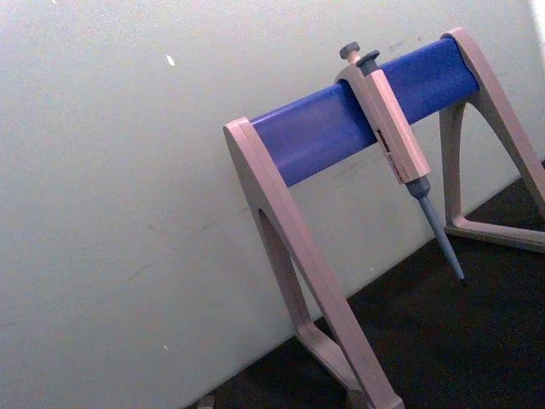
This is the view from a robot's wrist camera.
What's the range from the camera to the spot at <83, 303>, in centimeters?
Around 35.5 centimeters.
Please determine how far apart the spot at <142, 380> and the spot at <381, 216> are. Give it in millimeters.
Approximately 359 millimeters.
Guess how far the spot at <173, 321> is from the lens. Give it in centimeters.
About 39.0 centimeters from the camera.
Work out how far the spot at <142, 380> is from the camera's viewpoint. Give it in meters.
Maybe 0.388 meters.
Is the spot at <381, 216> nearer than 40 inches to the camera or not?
yes
